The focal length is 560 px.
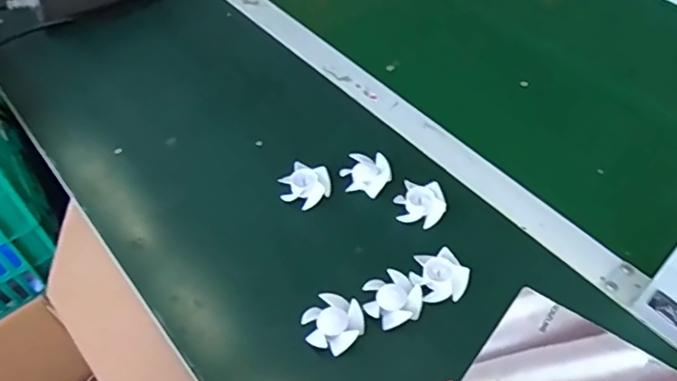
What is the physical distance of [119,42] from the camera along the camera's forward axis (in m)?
0.80

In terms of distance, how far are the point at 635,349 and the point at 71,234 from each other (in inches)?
21.61

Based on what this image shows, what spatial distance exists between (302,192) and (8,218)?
35.3 cm

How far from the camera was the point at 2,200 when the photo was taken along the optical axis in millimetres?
614

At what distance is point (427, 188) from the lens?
1.677ft

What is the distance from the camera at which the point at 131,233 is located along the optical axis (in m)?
0.52

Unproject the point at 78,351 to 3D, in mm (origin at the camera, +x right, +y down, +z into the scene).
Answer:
(-317, 199, 686)

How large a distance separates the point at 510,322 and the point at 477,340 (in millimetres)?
32

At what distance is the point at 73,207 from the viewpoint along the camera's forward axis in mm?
596

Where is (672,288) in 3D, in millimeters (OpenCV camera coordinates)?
(244, 72, 395)

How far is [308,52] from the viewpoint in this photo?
27.73 inches

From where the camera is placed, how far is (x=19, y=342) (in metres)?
0.64

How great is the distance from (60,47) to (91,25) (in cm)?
4.9

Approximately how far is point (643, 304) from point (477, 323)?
0.423 feet

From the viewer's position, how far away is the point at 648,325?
0.43m

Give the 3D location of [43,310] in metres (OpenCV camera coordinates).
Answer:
(-0.335, 0.138, 0.641)

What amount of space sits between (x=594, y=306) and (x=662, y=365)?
6.3 cm

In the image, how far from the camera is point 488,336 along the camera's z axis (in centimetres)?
43.2
